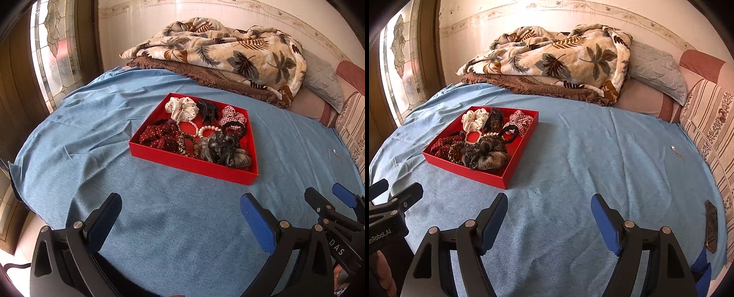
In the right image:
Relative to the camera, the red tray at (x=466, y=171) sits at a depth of 22.5 cm.
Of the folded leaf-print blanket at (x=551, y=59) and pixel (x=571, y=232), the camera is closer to pixel (x=571, y=232).
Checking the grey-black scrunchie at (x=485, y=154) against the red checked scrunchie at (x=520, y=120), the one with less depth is the grey-black scrunchie.
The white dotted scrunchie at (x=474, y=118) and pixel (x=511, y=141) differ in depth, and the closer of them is pixel (x=511, y=141).
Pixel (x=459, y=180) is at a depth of 23.5 cm.
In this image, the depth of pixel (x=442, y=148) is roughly 24.1 cm.
